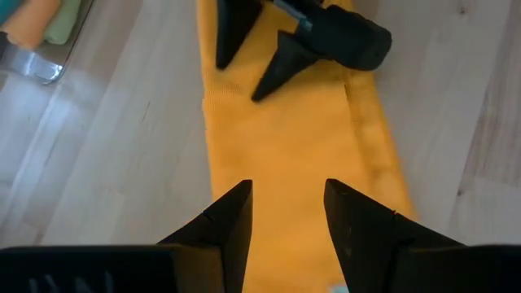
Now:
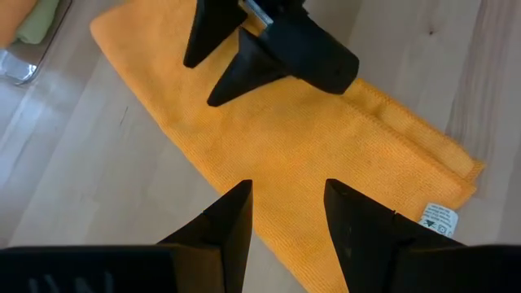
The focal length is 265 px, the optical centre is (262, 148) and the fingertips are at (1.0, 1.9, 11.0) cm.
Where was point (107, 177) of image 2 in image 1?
[133, 172]
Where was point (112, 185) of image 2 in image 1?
[138, 180]
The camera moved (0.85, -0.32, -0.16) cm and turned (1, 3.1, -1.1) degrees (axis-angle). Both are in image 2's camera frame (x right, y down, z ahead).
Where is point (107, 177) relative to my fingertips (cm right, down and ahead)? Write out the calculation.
Same point in image 1: (133, 172)
Lens distortion: small
With the camera's turn undone = (133, 172) rotated by (-1, -3.1, 1.1) degrees = (114, 175)
Shift in x = 114 - 107 = 7 px, too small to triangulate
Depth ~ 28.0 cm
Right of the camera ~ -16.6 cm
Down from the camera ~ 3.0 cm
Offset = (right, down, depth) - fingertips = (-16.6, 3.0, 28.0) - (1.0, 1.9, 11.0) = (-17.6, 1.1, 17.0) cm
Between the fingers? no
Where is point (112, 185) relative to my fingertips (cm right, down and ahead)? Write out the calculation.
Same point in image 1: (138, 180)
Lens distortion: small
With the camera's turn undone = (138, 180) rotated by (-1, -3.1, 1.1) degrees = (119, 183)
Shift in x = 119 - 112 = 7 px, too small to triangulate
Depth ~ 27.6 cm
Right of the camera ~ -15.8 cm
Down from the camera ~ 3.8 cm
Offset = (right, down, depth) - fingertips = (-15.8, 3.8, 27.6) - (1.0, 1.9, 11.0) = (-16.8, 1.9, 16.6) cm
Between the fingers? no
